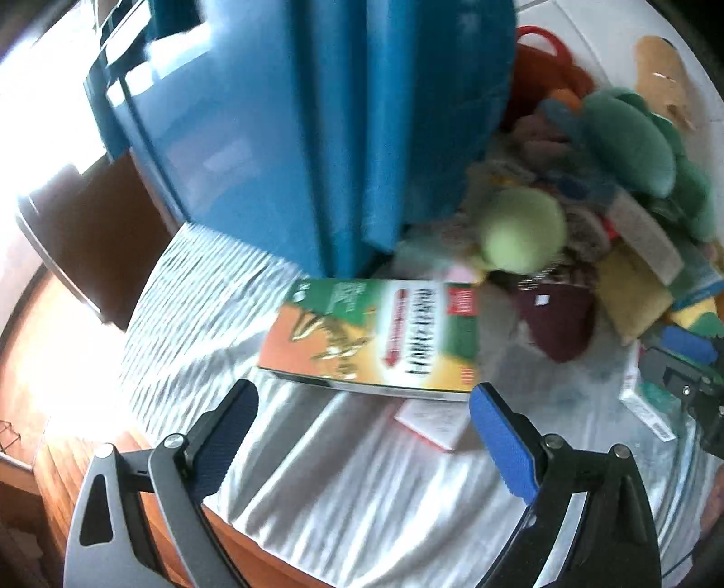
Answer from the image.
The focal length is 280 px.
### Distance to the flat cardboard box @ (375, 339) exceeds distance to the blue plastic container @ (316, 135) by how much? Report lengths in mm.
58 millimetres

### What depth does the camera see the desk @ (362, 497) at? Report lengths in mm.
148 millimetres

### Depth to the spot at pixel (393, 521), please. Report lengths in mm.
137 millimetres

